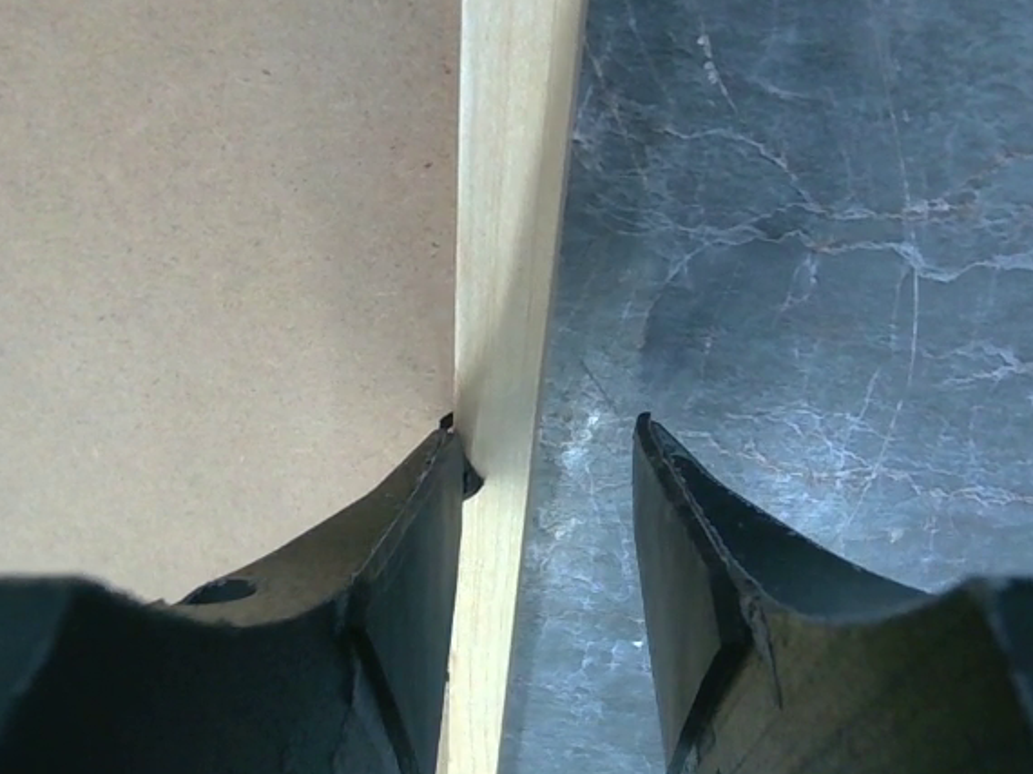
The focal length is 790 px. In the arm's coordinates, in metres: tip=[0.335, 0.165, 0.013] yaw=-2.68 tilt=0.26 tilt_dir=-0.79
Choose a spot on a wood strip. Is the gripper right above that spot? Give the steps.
Wood strip: at (495, 412)
Spot straight below the gripper: (554, 399)
Gap right in the picture ≈ -0.011 m
Gap up in the picture ≈ 0.002 m
Picture right, in the arm's axes = (cos(yaw), sin(yaw)) = (cos(-2.68), sin(-2.68)) = (-0.895, -0.445)
Picture up, in the arm's axes = (-sin(yaw), cos(yaw)) = (0.445, -0.895)
Move = gap right × picture right + gap up × picture up = -0.011 × (-0.895, -0.445) + 0.002 × (0.445, -0.895) = (0.011, 0.003) m
New position = tip + move = (0.335, 0.165) + (0.011, 0.003) = (0.346, 0.168) m
Length of the move = √(0.011² + 0.003²) = 0.011 m
Lined up (within 0.02 m)? 0.011 < 0.02, so yes
